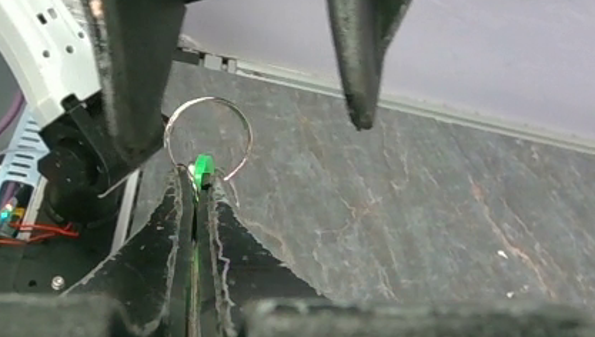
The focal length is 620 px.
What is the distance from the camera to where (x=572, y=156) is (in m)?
0.827

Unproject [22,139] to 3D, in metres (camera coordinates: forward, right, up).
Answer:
(0.567, -0.267, 0.028)

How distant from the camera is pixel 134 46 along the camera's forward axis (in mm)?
173

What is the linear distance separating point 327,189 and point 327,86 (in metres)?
0.169

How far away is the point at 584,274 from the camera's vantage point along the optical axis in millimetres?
702

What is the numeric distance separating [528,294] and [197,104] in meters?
0.387

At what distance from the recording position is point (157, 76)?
18.5 centimetres

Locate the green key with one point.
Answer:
(201,169)

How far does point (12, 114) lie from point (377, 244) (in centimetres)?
38.2

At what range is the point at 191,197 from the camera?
0.125m

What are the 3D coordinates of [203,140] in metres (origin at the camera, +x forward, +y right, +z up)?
(0.647, -0.100, 0.030)

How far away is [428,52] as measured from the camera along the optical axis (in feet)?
2.659

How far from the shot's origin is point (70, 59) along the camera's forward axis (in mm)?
428

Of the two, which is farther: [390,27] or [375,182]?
[375,182]

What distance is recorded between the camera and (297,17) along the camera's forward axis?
0.761m

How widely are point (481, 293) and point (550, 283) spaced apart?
3.34 inches

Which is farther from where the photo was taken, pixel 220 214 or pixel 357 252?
pixel 357 252

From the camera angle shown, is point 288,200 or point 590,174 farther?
point 590,174
